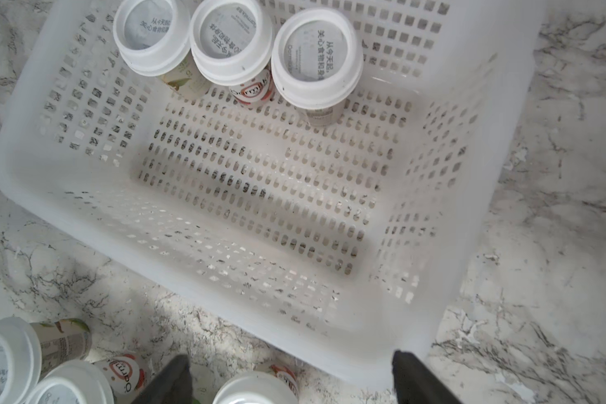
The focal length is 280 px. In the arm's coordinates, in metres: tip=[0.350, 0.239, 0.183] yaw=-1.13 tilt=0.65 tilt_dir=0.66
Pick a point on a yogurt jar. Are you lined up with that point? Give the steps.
Yogurt jar: pixel (318, 55)
Spot straight below the gripper: (308, 325)
Error right in the picture ≈ 0.008 m
Error up in the picture ≈ 0.179 m
Picture right, in the arm's axes = (cos(yaw), sin(yaw)) = (cos(-1.13), sin(-1.13)) = (0.427, -0.904)
Picture up, in the arm's axes = (-sin(yaw), cos(yaw)) = (0.904, 0.427)
Move = error right · picture right + error up · picture up = 0.008 · (0.427, -0.904) + 0.179 · (0.904, 0.427) = (0.165, 0.069) m
Target = tip + move = (0.350, 0.239) + (0.165, 0.069) = (0.515, 0.308) m
Length of the move = √(0.165² + 0.069²) = 0.179 m
Lined up (within 0.02 m)? 0.179 ≥ 0.02, so no
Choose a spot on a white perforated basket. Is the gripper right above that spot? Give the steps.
White perforated basket: pixel (310, 230)
Spot straight below the gripper: (308, 325)
Error right in the picture ≈ -0.006 m
Error up in the picture ≈ 0.066 m
Picture right, in the arm's axes = (cos(yaw), sin(yaw)) = (cos(-1.13), sin(-1.13)) = (0.427, -0.904)
Picture up, in the arm's axes = (-sin(yaw), cos(yaw)) = (0.904, 0.427)
Move = error right · picture right + error up · picture up = -0.006 · (0.427, -0.904) + 0.066 · (0.904, 0.427) = (0.057, 0.034) m
Target = tip + move = (0.350, 0.239) + (0.057, 0.034) = (0.407, 0.273) m
Length of the move = √(0.057² + 0.034²) = 0.066 m
Lined up (within 0.02 m)? 0.066 ≥ 0.02, so no
